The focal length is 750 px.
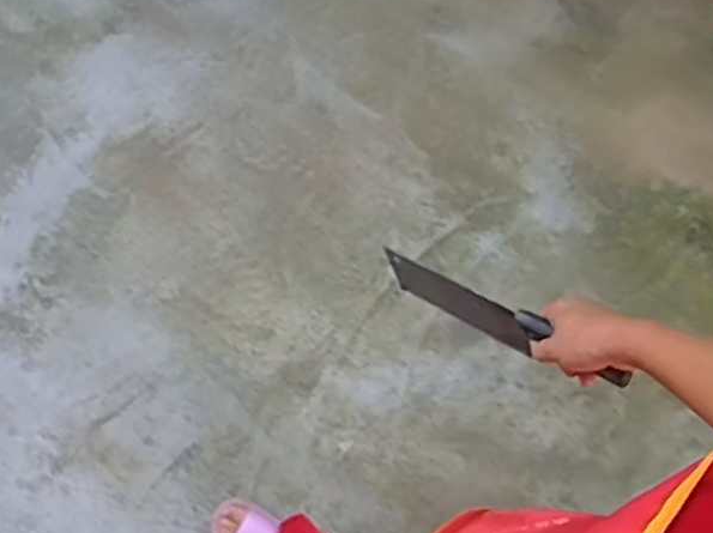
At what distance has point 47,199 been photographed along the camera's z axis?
1.78 metres

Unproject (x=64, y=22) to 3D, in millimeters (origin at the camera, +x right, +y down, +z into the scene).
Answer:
(-789, -659, 2024)

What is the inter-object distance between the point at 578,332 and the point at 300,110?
138.4 cm

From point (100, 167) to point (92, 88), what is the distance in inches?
9.27

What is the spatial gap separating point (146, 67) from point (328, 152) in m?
0.54

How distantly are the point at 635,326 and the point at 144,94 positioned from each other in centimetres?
159.6

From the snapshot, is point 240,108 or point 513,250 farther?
point 240,108

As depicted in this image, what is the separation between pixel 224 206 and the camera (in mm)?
1763

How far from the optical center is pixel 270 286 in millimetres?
1675

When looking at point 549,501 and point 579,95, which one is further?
point 579,95

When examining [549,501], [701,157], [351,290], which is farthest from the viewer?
[701,157]

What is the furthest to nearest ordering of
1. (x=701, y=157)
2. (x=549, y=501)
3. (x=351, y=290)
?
(x=701, y=157), (x=351, y=290), (x=549, y=501)

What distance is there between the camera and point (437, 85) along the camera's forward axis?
194.2cm

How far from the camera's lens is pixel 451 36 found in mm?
2040

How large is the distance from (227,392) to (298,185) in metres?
0.53

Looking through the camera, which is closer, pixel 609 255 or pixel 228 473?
pixel 228 473

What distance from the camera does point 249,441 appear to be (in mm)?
1508

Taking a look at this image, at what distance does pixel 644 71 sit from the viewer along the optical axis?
1.98 metres

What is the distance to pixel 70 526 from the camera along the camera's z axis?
1.43 metres

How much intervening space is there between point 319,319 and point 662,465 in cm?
75.5

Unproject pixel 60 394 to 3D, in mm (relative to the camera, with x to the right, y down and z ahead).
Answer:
(-624, 270, 1558)

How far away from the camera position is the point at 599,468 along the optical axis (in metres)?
1.49

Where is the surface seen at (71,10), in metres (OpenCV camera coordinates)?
(-0.776, -0.697, 2.044)
